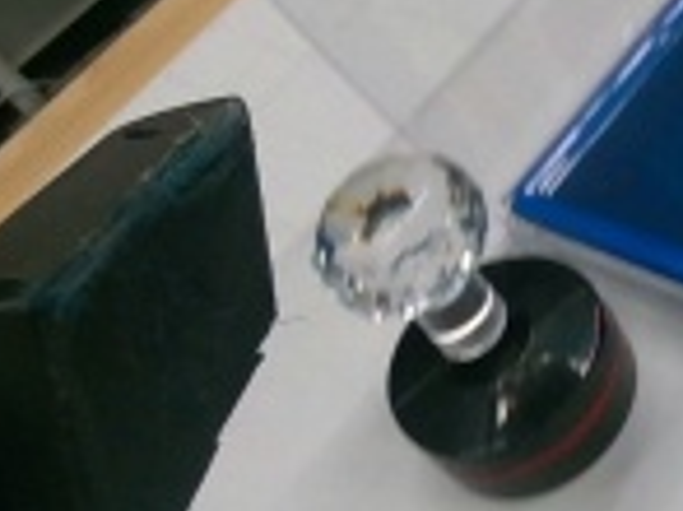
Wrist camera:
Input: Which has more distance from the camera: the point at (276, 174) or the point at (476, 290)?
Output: point at (276, 174)
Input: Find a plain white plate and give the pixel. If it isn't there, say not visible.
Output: not visible
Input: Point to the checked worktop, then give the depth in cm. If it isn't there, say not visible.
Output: not visible
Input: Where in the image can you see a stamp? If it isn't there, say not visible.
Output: (471, 346)
